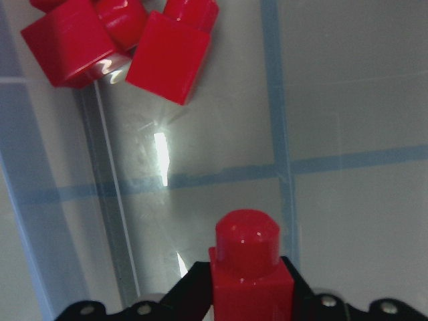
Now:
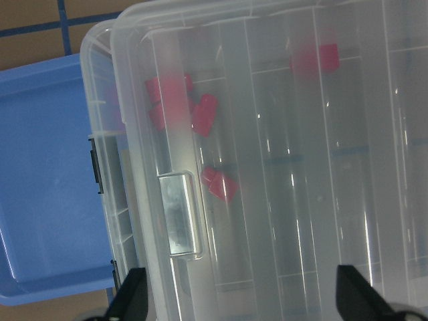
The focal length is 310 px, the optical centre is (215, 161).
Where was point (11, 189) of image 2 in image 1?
out of view
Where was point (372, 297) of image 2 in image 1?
on the gripper
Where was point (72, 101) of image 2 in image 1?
out of view
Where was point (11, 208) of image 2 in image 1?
out of view
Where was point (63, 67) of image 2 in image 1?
out of view
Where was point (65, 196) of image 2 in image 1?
out of view
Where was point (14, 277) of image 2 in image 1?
out of view
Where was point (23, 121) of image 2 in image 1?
out of view
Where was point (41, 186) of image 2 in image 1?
out of view
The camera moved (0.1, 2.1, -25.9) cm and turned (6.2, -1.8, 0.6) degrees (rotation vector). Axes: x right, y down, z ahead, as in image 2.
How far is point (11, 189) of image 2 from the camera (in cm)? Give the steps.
Same point in image 1: out of view, so can't triangulate
Depth ≈ 46.4 cm
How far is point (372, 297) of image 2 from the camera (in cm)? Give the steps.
Same point in image 1: it moves with the camera, so can't triangulate
Depth ≈ 11.5 cm
